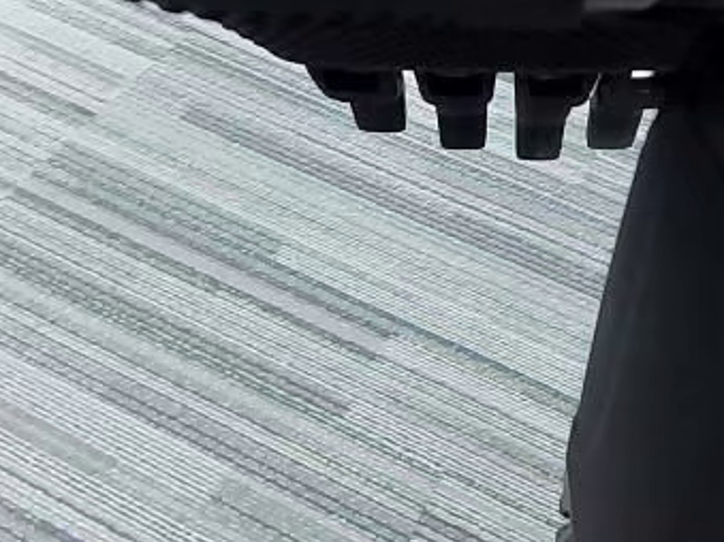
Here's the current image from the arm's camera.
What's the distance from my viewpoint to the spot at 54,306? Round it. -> 61 centimetres
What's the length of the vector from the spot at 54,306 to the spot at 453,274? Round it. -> 34 centimetres
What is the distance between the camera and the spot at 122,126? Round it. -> 70 centimetres
